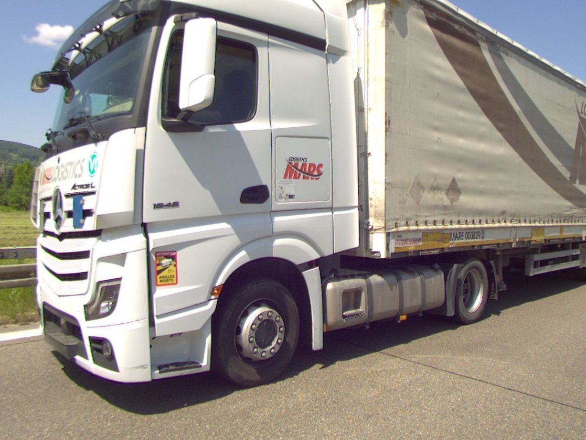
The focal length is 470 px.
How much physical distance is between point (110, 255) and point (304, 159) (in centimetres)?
191

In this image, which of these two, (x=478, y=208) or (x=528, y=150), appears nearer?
(x=478, y=208)

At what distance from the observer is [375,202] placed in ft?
17.4

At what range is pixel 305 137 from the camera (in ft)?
14.8

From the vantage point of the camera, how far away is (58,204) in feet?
15.9

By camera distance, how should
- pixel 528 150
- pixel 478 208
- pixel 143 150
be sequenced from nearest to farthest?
1. pixel 143 150
2. pixel 478 208
3. pixel 528 150

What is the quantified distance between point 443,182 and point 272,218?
8.96 ft

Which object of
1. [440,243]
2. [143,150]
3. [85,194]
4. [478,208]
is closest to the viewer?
[143,150]

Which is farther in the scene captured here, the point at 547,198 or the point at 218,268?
the point at 547,198

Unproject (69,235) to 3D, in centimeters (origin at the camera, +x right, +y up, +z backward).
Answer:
(-218, -14, -456)

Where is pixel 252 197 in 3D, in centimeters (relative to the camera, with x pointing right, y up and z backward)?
(-35, 18, -408)

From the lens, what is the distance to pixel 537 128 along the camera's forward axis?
7.98 m

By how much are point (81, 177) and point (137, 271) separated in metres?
1.20

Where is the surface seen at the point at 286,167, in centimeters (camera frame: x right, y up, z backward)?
(-6, 46, -433)

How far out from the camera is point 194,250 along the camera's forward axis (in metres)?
3.73

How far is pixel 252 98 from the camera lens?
14.2 ft

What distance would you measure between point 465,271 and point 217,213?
383cm

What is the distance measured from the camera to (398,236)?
17.5 feet

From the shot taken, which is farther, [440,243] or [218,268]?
[440,243]

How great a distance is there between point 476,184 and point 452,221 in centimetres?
78

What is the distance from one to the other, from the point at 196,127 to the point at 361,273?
2.42 m

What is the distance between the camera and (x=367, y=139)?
5345mm

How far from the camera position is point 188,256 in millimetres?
3665
